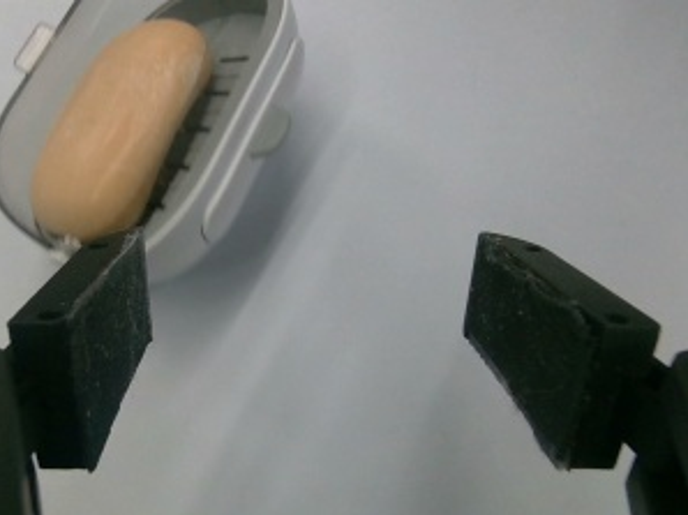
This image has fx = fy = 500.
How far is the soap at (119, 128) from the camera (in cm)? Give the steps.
True size ≈ 3.8 cm
Opposite edges: (67, 103), (167, 151)
Size in pixels = √((167 − 67)² + (151 − 103)²) = 111 px
Distance = focal length × true size / size in pixels = 500 × 3.8 / 111 = 17.1 cm
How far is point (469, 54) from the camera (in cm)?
23.1
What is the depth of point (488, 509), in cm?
18.2
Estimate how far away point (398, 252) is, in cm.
20.8
